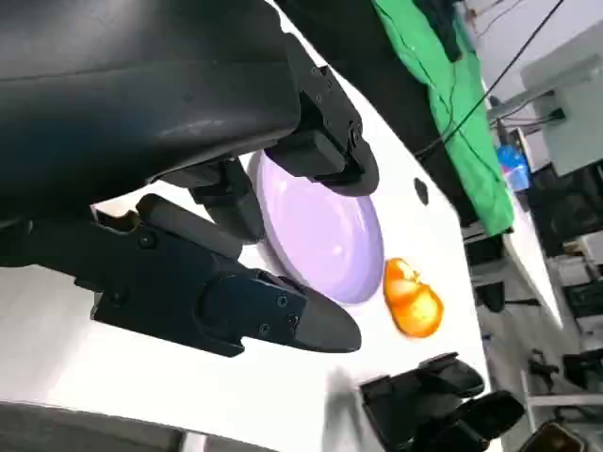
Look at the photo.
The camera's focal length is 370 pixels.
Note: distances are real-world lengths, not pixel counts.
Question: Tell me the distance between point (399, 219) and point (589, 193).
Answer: It's about 151.4 cm.

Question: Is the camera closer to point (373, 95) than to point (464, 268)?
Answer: yes

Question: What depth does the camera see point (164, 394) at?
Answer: 22.0 cm from the camera.

